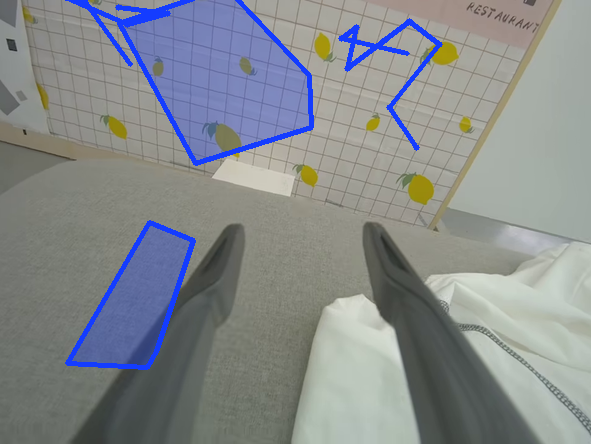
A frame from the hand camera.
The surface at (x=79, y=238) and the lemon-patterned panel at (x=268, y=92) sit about 0.631 m from each other.
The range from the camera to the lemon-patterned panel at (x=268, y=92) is 0.773 m.
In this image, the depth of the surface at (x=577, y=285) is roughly 0.290 m.
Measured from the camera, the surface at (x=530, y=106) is 0.884 m away.
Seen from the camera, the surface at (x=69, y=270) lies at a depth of 0.234 m.
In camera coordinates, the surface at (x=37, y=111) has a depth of 0.859 m.
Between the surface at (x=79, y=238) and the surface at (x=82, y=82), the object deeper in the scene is the surface at (x=82, y=82).
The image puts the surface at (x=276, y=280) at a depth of 0.271 m.
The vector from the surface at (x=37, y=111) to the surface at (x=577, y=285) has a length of 1.251 m.
